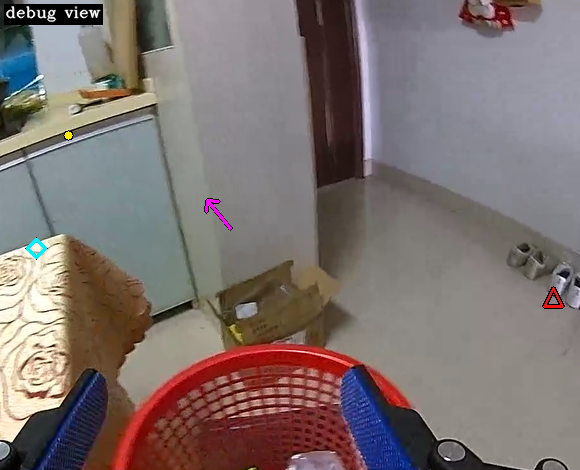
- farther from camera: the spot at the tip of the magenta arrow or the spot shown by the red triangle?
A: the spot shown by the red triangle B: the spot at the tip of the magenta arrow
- A
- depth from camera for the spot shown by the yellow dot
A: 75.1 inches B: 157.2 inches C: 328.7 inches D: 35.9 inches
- D
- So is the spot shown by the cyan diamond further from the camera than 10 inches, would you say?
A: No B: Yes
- B
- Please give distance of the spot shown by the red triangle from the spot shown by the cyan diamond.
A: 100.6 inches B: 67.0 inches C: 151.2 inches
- B
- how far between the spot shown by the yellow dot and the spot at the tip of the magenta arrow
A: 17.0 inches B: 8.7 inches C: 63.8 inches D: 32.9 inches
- A
